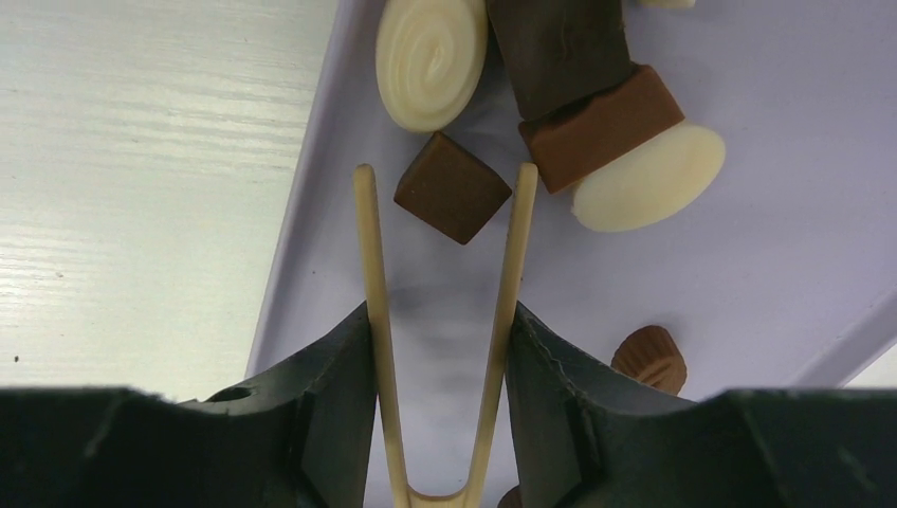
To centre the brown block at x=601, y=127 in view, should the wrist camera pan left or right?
Right
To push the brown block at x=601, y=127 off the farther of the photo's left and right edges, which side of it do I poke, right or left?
Right
